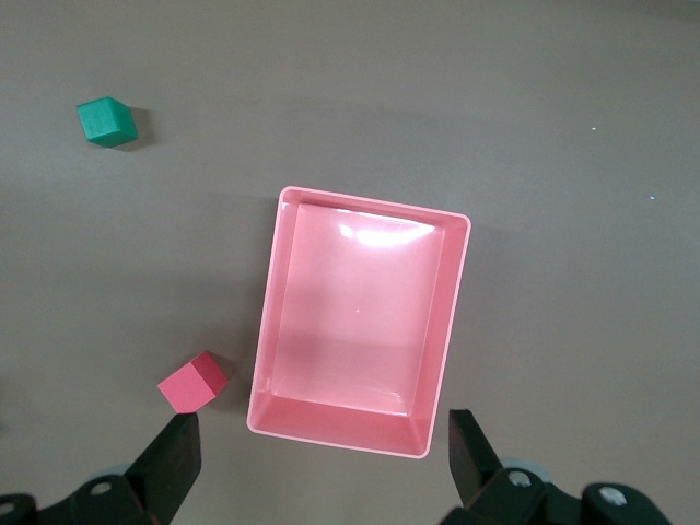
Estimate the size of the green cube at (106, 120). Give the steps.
Real size ≈ 6.4 cm
Opposite edges: (100, 99), (115, 146)
Size in pixels = √((115 - 100)² + (146 - 99)²) = 49 px
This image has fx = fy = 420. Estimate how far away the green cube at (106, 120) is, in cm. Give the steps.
Depth = focal length × real size / size in pixels = 420 × 6.4 / 49 = 54.9 cm
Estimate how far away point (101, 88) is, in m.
0.609
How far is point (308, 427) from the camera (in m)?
0.573
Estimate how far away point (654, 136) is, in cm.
60.0
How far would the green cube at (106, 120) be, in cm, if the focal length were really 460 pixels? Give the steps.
Depth = focal length × real size / size in pixels = 460 × 6.4 / 49 = 60.1 cm
